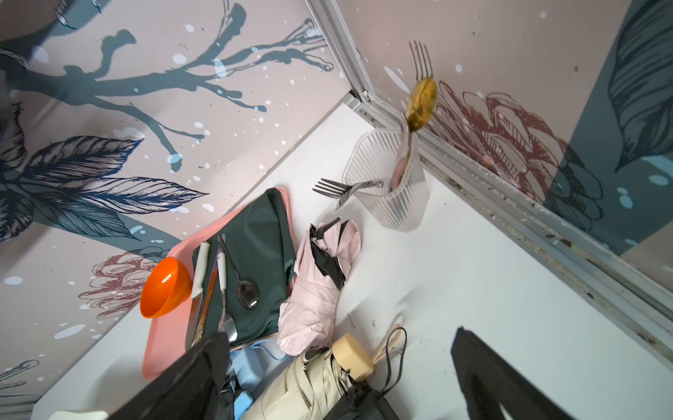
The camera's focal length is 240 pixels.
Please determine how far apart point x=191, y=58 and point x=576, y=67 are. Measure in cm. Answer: 53.2
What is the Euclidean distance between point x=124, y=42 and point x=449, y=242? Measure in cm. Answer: 57.0
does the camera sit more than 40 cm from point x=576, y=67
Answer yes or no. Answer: No
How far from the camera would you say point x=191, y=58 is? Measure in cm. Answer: 42.6
